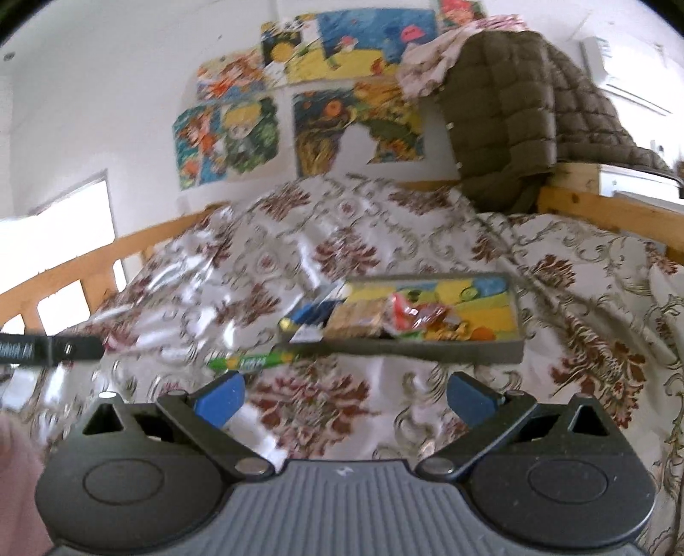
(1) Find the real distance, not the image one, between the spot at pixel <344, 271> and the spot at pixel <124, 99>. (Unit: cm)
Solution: approximately 151.4 cm
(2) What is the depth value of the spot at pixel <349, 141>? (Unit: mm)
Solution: approximately 1178 mm
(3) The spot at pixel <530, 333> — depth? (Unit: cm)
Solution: approximately 40.4 cm
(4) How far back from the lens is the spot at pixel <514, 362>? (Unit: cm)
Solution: approximately 35.1 cm
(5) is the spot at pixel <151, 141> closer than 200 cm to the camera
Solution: yes
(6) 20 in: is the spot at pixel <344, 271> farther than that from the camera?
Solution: yes
